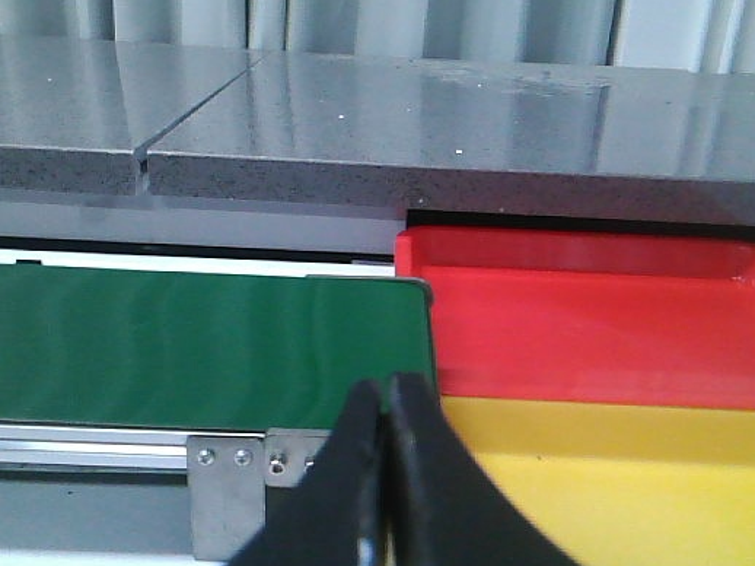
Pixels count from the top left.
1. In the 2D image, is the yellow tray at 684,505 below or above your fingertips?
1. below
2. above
1. below
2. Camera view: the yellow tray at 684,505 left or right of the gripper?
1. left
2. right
2. right
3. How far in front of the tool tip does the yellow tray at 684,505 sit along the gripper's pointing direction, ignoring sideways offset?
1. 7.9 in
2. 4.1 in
1. 7.9 in
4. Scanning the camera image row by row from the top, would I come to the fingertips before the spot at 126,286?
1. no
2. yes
1. no
